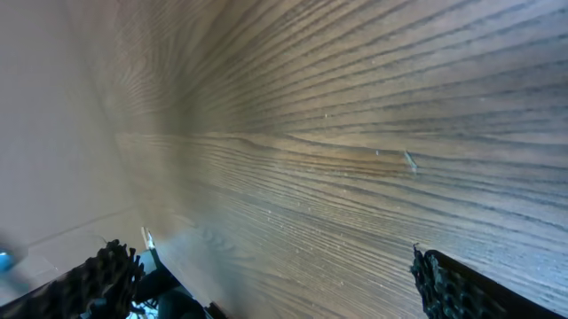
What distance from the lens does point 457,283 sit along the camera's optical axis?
0.248 ft

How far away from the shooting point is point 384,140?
17.3 centimetres

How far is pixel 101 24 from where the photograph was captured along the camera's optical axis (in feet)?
1.81

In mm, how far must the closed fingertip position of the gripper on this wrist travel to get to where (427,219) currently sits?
114

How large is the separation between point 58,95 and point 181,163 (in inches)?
21.85

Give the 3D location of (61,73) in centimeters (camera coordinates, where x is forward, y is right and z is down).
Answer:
(75.8, -58.4, -22.7)

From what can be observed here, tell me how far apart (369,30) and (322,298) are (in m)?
0.24

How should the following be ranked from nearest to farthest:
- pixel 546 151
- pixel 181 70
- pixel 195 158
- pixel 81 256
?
pixel 546 151 < pixel 181 70 < pixel 195 158 < pixel 81 256

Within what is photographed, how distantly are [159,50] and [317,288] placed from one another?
0.35 metres

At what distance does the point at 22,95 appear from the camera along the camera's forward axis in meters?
0.71

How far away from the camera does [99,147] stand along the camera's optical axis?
0.81 m

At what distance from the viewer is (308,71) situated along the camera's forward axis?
0.20 meters

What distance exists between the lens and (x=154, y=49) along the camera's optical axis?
1.283 feet

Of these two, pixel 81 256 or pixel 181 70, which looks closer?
pixel 181 70

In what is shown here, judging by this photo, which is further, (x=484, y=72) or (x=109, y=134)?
(x=109, y=134)

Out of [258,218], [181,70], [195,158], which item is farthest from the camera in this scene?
[195,158]

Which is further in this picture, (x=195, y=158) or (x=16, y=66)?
(x=16, y=66)

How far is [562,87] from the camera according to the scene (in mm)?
109

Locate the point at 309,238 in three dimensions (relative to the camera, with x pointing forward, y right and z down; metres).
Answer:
(0.263, 0.026, 0.074)

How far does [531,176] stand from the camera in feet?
0.41

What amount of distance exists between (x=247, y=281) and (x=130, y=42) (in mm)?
412

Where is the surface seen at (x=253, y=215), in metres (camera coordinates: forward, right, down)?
(0.331, -0.032, 0.066)

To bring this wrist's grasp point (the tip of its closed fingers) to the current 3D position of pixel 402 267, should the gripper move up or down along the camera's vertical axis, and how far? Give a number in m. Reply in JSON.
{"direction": "down", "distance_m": 0.039}

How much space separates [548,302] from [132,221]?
3.066 ft

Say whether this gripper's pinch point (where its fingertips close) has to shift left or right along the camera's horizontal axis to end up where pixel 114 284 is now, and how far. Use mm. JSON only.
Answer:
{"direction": "left", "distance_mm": 46}

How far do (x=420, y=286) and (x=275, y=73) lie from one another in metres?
0.18

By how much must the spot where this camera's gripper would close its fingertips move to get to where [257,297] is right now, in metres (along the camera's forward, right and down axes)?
(0.303, -0.032, 0.158)
